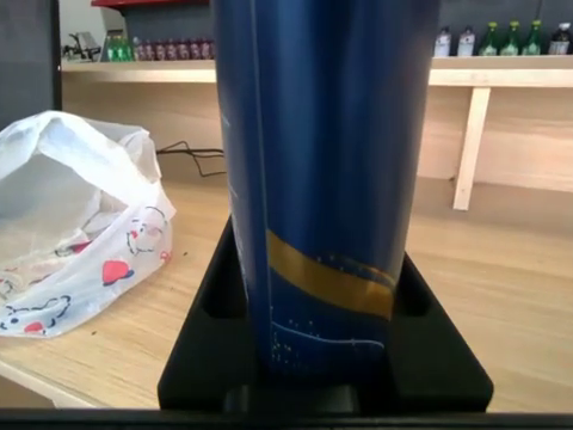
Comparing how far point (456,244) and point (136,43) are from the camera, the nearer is point (456,244).
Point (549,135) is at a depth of 550 millimetres.
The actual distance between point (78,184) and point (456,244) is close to 526 millimetres.
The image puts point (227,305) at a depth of 86 millimetres.
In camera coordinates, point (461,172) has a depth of 515 millimetres.
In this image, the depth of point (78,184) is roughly 577 millimetres.
